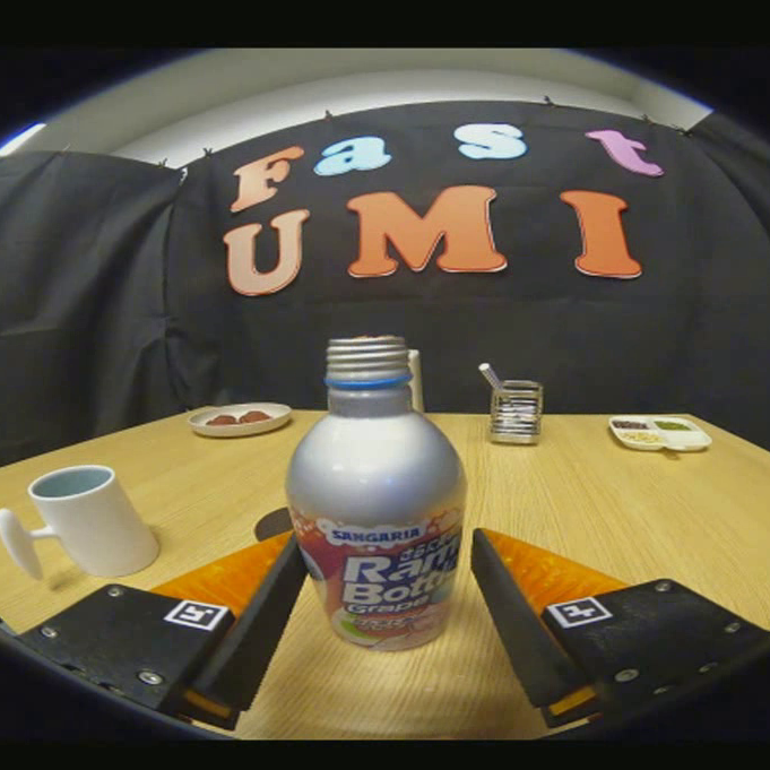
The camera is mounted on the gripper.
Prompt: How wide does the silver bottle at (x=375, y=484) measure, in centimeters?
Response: About 6.6cm

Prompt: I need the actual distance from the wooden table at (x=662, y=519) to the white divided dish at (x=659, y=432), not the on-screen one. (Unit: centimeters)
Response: About 31.3cm

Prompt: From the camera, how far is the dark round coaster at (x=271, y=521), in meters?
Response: About 0.331m

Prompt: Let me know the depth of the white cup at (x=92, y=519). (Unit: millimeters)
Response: About 196mm

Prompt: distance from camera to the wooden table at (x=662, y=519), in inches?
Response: About 10.3in

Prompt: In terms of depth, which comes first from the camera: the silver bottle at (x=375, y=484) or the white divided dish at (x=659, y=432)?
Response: The silver bottle

